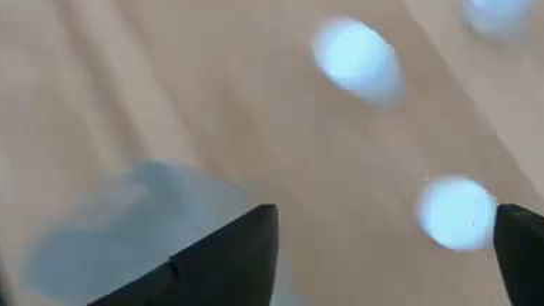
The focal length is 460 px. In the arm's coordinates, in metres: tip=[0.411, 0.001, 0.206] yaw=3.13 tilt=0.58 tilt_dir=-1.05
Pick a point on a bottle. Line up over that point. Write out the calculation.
Bottle: at (457, 212)
Spot straight below the gripper: (444, 211)
Offset right in the image ≈ 0.006 m
Offset up in the image ≈ 0.000 m
Image right, in the arm's axes = (cos(yaw), sin(yaw)) = (cos(3.13), sin(3.13)) = (-1.000, 0.012)
Image up, in the arm's axes = (-sin(yaw), cos(yaw)) = (-0.012, -1.000)
Move = offset right * image right + offset up * image up = 0.006 * (-1.000, 0.012) + 0.000 * (-0.012, -1.000) = (-0.006, 0.000) m
Target = tip + move = (0.411, 0.001) + (-0.006, 0.000) = (0.405, 0.001) m
Length of the move = sqrt((-0.006)^2 + 0.000^2) = 0.006 m
Lined up before the move (within 0.02 m)? 0.006 < 0.02, so yes
